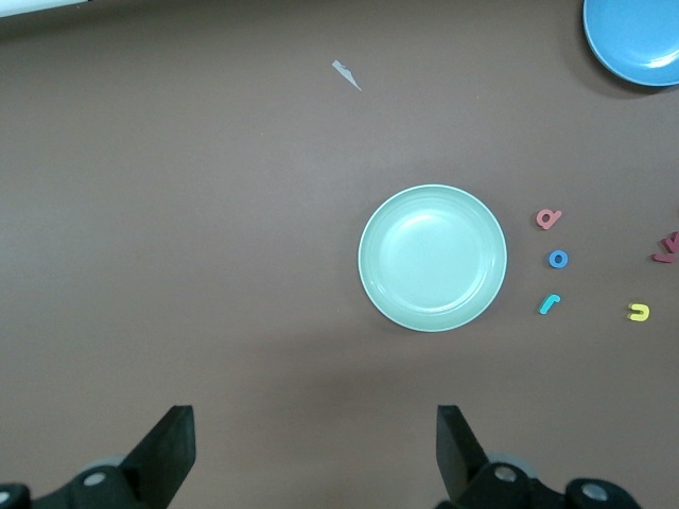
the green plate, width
19.6 centimetres
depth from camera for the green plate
56.6 centimetres
